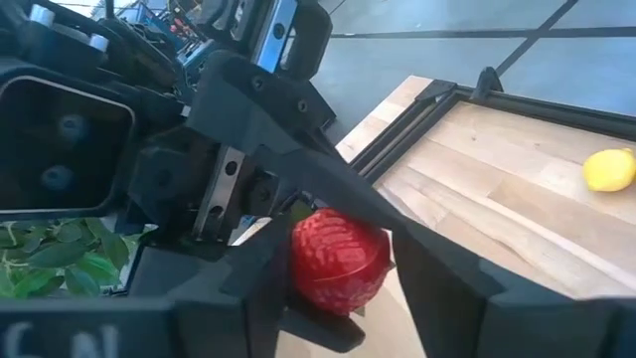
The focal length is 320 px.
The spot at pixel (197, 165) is 35.2 cm above the table.
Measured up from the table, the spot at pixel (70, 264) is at 31.2 cm.
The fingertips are 31.6 cm off the table.
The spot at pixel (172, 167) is 35.9 cm above the table.
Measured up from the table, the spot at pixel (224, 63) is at 37.6 cm.
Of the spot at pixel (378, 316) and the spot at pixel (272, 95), the spot at pixel (272, 95) is higher.
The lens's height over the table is 39.2 cm.
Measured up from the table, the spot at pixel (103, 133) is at 38.6 cm.
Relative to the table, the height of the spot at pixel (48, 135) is 39.7 cm.
